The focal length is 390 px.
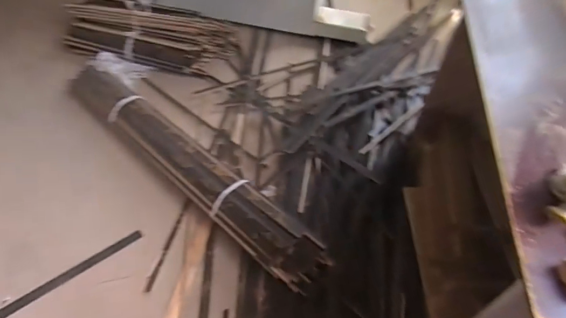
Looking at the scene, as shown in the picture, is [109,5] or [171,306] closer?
[171,306]

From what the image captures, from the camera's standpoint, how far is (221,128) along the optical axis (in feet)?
6.59

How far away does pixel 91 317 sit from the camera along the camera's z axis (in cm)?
149.4

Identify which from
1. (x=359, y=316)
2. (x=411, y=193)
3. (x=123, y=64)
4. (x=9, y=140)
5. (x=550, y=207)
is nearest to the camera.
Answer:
(x=550, y=207)

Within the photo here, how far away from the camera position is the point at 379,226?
1.57m

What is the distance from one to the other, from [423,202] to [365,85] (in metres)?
0.79

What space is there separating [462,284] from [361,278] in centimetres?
35.2

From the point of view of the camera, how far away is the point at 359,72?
2.07 meters

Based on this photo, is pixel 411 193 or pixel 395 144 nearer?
pixel 411 193

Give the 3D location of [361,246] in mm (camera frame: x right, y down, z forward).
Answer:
(313, 347, 1569)

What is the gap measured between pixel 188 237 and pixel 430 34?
6.548 feet

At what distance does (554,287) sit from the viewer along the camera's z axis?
632mm

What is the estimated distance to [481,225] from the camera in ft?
4.90

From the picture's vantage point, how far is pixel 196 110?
82.52 inches

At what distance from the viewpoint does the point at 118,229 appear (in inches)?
63.35

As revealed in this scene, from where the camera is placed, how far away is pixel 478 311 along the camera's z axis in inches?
51.41

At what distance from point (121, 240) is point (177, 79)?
3.086 ft

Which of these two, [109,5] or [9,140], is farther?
[109,5]

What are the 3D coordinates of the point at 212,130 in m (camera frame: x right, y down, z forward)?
(-0.358, -0.146, 1.985)

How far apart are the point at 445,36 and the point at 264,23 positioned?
1.07 metres

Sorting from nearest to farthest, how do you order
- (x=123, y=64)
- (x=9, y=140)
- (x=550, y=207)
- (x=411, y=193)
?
(x=550, y=207) < (x=411, y=193) < (x=9, y=140) < (x=123, y=64)

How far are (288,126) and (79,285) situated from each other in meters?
1.12

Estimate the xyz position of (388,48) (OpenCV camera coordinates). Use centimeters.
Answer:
(59.2, -62.2, 220.8)
